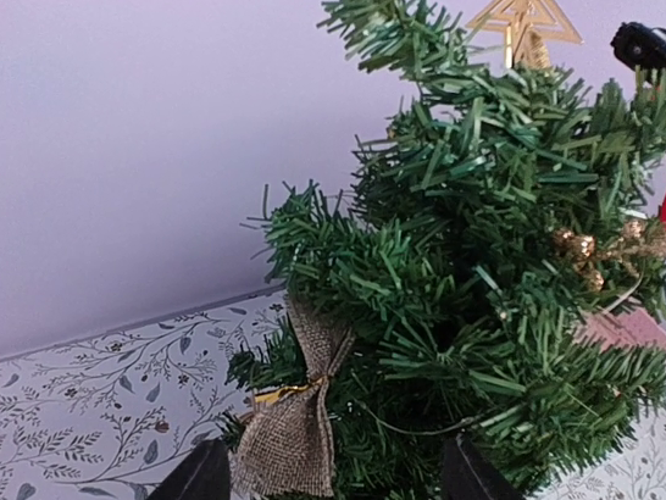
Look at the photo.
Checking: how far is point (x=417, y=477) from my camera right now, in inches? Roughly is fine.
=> 6in.
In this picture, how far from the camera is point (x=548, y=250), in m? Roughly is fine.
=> 0.14m.
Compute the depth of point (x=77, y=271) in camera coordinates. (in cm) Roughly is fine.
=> 46cm.
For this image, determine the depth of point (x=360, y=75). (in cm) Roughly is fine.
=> 57cm.
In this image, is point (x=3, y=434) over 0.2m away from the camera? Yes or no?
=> Yes.
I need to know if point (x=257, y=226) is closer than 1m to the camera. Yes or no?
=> Yes.
